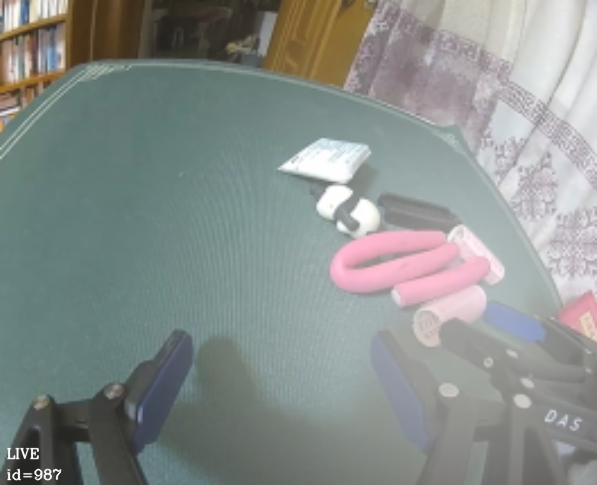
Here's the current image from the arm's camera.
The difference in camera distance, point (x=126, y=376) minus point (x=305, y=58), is -25 inches.
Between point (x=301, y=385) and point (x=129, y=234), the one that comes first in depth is point (x=301, y=385).
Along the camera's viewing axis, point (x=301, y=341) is 6 inches out.
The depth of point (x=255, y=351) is 5 inches.
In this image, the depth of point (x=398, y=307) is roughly 7 inches.
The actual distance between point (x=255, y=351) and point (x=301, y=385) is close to 1 inch.
